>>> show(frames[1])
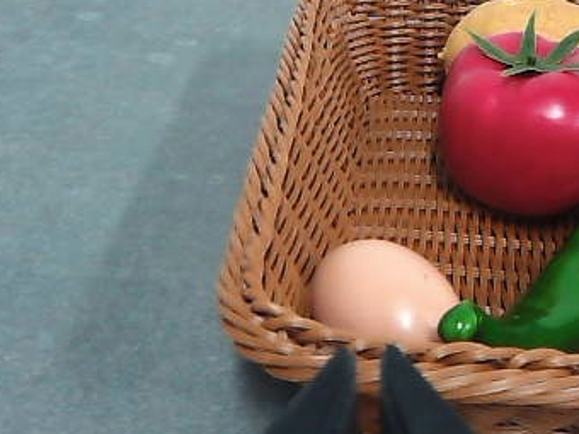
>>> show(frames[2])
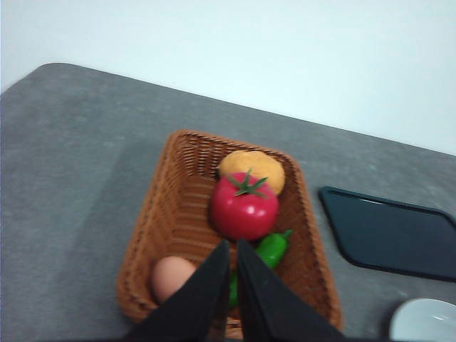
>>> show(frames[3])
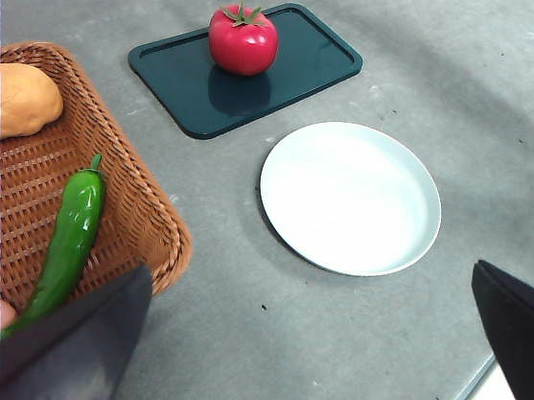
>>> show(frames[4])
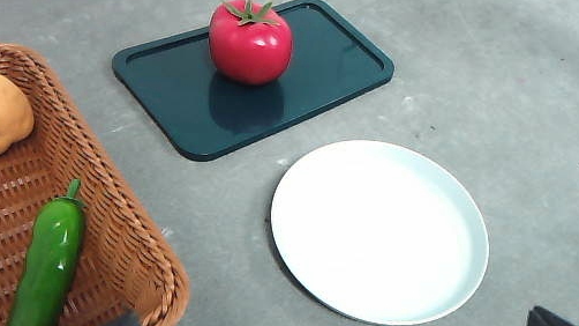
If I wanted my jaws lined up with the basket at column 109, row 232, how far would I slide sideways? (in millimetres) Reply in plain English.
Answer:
About 159 mm to the left.
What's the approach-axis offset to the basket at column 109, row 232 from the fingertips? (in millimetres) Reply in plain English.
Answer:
Looks like 230 mm.
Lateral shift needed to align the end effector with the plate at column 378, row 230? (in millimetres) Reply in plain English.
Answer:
36 mm to the right, approximately.
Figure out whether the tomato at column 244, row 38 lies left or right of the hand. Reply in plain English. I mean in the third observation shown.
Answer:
Left, judging by the image.
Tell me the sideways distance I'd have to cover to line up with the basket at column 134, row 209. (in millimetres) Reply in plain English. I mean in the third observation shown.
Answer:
It's 149 mm to the left.
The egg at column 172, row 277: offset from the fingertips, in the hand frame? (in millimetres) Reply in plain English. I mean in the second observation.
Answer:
56 mm to the left, 119 mm down and 132 mm forward, gripper frame.
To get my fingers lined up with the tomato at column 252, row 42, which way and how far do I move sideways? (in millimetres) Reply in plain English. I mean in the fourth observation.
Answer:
Roughly 80 mm to the left for the tomato at column 252, row 42.
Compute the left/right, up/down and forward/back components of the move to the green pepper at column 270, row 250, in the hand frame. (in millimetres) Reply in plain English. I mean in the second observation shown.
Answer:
Head 40 mm to the right, 135 mm down and 197 mm forward.
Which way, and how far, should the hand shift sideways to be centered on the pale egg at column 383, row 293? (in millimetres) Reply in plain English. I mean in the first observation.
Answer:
4 mm to the right, approximately.
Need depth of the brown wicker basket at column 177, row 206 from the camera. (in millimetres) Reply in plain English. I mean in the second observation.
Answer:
About 411 mm from the camera.
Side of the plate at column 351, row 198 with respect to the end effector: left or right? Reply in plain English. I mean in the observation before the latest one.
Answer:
Right, as far as I can tell.
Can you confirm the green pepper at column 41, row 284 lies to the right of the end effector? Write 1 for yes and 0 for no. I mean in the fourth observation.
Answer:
0
